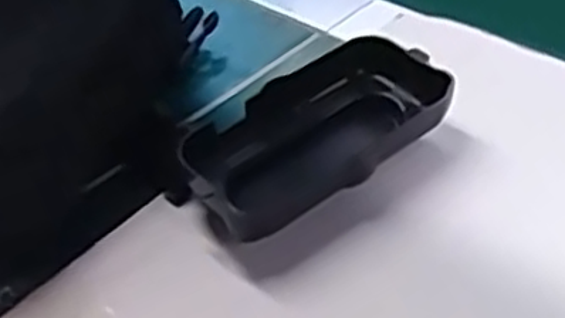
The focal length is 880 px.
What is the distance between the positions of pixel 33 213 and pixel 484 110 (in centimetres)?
18.9

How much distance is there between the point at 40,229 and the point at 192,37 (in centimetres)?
13.2

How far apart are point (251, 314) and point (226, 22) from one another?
0.568 ft

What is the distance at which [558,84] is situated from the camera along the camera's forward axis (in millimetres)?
383

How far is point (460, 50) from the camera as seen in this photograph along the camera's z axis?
400 mm

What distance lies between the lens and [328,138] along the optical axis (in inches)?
14.23

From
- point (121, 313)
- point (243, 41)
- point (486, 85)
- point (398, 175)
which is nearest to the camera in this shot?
point (121, 313)

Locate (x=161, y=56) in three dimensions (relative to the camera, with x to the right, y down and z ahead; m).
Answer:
(-0.055, -0.046, 0.393)

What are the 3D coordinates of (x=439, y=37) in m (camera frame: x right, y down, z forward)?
(0.072, -0.056, 0.412)

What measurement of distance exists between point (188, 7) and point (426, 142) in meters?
0.14

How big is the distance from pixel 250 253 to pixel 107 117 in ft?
0.27

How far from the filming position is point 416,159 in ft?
1.16

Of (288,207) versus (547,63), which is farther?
(547,63)

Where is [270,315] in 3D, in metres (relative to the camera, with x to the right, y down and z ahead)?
(-0.005, 0.057, 0.322)

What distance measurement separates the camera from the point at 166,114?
37.2 cm

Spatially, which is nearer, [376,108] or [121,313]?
[121,313]

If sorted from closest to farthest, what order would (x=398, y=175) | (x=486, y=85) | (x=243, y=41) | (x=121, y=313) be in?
(x=121, y=313)
(x=398, y=175)
(x=486, y=85)
(x=243, y=41)

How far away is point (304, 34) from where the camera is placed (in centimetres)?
45.0

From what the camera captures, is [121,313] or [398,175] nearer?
[121,313]

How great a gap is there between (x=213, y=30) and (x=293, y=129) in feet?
0.33

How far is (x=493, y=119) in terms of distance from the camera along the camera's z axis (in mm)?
372

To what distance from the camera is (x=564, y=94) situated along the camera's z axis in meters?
0.38

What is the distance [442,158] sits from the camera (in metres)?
0.36
